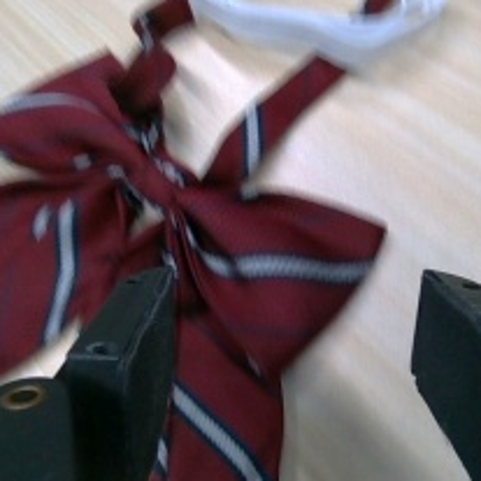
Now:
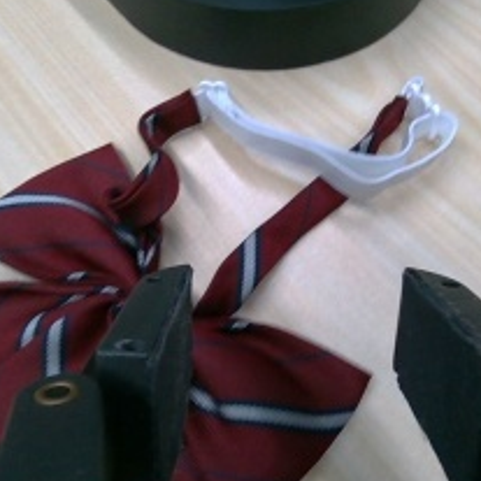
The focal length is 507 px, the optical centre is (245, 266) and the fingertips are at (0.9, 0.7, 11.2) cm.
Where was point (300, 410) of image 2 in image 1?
[317, 259]
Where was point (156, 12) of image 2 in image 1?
out of view
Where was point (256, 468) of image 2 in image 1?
[279, 318]
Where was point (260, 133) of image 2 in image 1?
[252, 16]
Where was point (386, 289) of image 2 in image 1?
[396, 155]
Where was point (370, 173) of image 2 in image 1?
[367, 38]
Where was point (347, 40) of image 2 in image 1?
out of view
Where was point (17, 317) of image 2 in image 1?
[28, 212]
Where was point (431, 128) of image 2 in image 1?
out of view
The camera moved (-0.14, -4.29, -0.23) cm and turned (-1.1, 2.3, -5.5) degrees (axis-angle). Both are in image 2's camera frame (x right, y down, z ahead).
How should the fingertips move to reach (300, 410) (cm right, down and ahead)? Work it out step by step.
In image 1: (317, 259)
Lens distortion: small
Without the rotation = (317, 259) rotated by (1.1, -2.3, 5.5) degrees = (297, 255)
Parallax in y = 255 - 410 = -155 px
Pixels from centre = 255 - 266 = -11 px
Depth = (focal length * move down - pixels from centre * move ahead) / parallax = (507 * (-4.29) - (-11) * (-0.23)) / (-155) = (-2175.03 - 2.53) / (-155) = -2177.56 / (-155) = 14.0 cm
Right of the camera = (x - centre x) * depth / focal length = (300 - 245) * 14.0 / 507 = 1.5 cm
Down from the camera = (y - centre y) * depth / focal length = (410 - 266) * 14.0 / 507 = 4.0 cm
Offset = (right, down, depth) - fingertips = (1.5, 4.0, 14.0) - (0.9, 0.7, 11.2) = (0.6, 3.3, 2.8) cm
Would the fingertips close on that exact spot? no
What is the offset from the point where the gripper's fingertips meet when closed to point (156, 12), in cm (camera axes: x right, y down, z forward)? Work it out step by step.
In image 1: out of view, so can't triangulate
Depth: about 18.7 cm
Right of the camera = (x - centre x) * depth / focal length = (156 - 245) * 18.7 / 507 = -3.3 cm
Down from the camera = (y - centre y) * depth / focal length = (12 - 266) * 18.7 / 507 = -9.4 cm
Offset = (right, down, depth) - fingertips = (-3.3, -9.4, 18.7) - (0.9, 0.7, 11.2) = (-4.2, -10.1, 7.5) cm
Would the fingertips close on that exact spot? no
